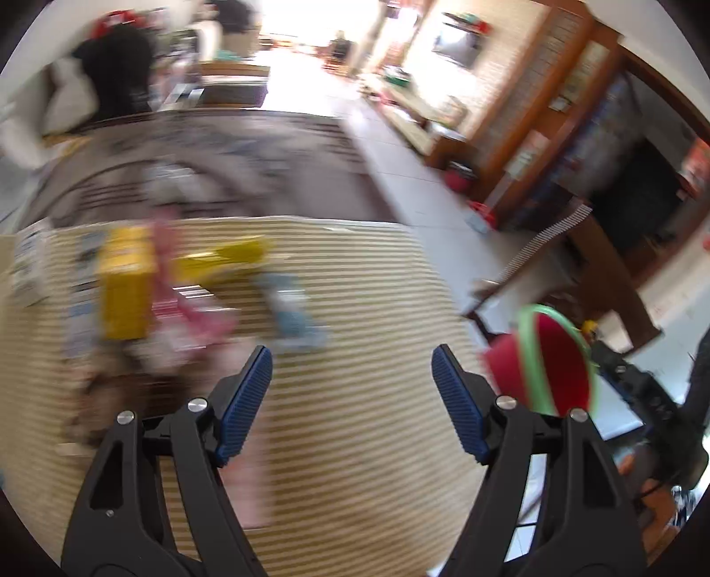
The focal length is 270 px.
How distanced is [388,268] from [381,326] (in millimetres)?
94

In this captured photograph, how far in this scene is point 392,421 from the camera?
0.848 ft

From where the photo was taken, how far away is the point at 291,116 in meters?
0.580

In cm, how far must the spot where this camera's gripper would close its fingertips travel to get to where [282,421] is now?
15.1

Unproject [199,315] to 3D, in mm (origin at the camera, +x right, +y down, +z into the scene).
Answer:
(-127, 30, 198)

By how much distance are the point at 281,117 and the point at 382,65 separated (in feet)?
13.446

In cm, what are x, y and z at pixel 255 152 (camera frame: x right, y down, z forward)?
(-18.1, -23.6, 44.7)

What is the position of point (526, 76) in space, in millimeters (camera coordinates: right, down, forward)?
(1510, -1758, 1511)

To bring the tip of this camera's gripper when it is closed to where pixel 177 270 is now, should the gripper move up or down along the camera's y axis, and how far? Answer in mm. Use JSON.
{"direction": "up", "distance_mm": 42}

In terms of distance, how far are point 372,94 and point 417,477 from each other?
13.118ft

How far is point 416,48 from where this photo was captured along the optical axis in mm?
2690

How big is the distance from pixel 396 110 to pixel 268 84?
1.694 meters

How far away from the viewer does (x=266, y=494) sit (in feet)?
0.582

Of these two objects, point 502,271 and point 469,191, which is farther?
point 469,191

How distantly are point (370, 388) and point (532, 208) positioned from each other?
8.566ft

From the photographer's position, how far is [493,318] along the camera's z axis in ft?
5.085

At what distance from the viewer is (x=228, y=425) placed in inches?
2.64

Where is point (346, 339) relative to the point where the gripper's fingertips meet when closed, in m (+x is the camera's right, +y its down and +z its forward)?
(-0.007, 0.032, 0.168)

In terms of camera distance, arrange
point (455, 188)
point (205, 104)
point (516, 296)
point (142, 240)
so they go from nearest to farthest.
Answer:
1. point (142, 240)
2. point (205, 104)
3. point (516, 296)
4. point (455, 188)

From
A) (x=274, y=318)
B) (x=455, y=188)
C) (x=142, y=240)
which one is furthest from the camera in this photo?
(x=455, y=188)

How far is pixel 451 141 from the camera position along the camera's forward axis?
229.7 centimetres

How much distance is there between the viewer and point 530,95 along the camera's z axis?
5.112ft

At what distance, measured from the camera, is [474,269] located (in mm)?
1763

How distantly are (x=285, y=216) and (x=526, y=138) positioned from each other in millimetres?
2384

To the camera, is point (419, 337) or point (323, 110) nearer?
point (419, 337)

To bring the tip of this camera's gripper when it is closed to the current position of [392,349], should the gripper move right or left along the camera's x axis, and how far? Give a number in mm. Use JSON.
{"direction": "right", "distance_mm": 46}

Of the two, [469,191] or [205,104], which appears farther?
[469,191]
